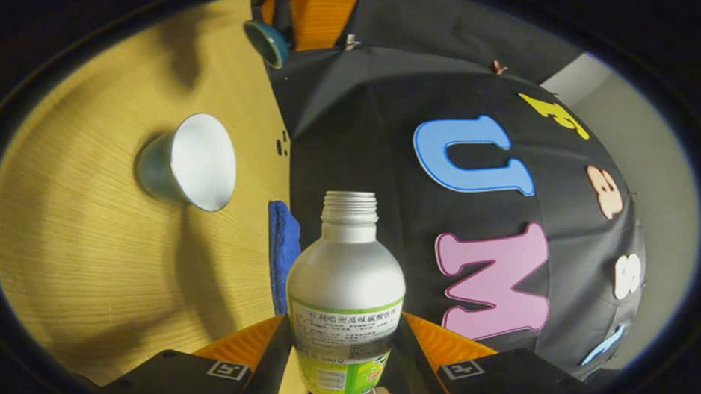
Input: In terms of distance from the camera, does the spot at pixel (339, 216) exceed the spot at pixel (309, 236)?
Output: no
Input: Report the depth value at the spot at pixel (451, 369). Report lengths in m.
Output: 0.05
Input: What's the distance to the spot at pixel (333, 281) from the camera position? Report lengths in m.
Output: 0.10
Input: Estimate the distance from the camera to the spot at pixel (362, 359). Report lengths in m.
Output: 0.09
Input: What's the depth of the spot at pixel (356, 339) in this frame? Report lengths in m.
Output: 0.09
